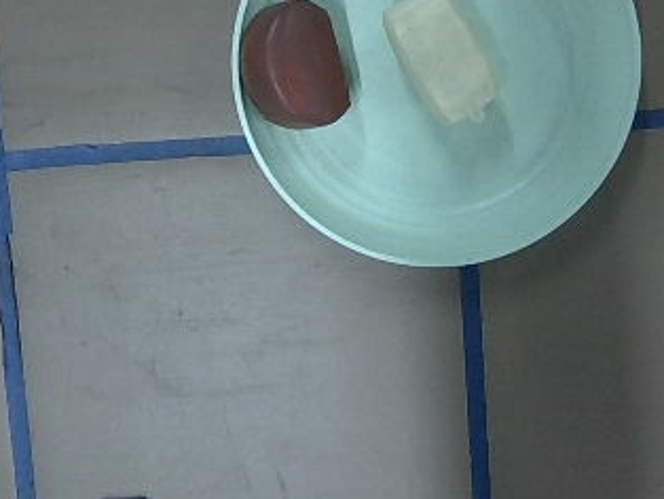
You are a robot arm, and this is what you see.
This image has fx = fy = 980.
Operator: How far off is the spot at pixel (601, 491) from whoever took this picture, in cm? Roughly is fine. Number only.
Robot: 53
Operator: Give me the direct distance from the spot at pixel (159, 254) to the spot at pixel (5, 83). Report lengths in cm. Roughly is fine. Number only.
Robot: 12
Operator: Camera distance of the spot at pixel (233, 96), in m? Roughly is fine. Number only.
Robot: 0.50
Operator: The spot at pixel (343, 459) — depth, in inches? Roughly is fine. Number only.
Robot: 21
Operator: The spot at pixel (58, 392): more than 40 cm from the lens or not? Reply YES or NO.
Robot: YES
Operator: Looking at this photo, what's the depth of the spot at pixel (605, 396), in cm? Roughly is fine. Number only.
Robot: 52
